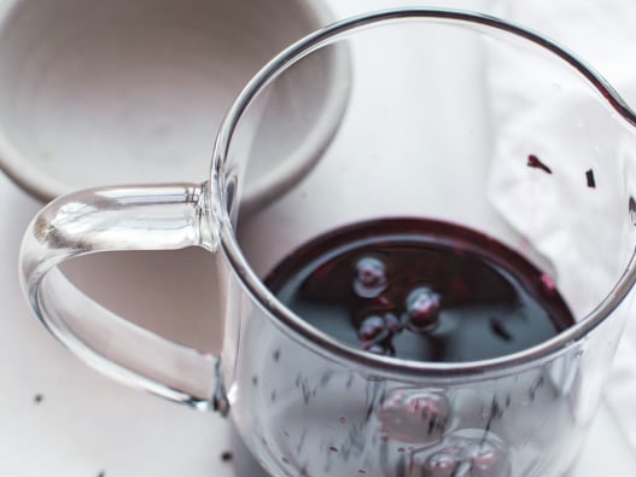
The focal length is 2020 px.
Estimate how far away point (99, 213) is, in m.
0.430
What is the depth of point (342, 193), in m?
0.529
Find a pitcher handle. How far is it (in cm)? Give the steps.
Pixel: (93, 318)
Opposite edges: (81, 192), (168, 397)
Span in the image = sqrt((168 - 81)^2 + (397 - 192)^2) = 223 px
Actual span: about 4.8 cm
Distance from the camera = focal length * actual span / span in the image = 2020 * 4.8 / 223 = 43.5 cm
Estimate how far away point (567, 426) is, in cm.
45.1
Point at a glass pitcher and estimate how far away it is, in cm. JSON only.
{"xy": [394, 289], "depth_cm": 47.5}
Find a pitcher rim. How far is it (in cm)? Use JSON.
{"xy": [412, 365], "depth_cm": 39.7}
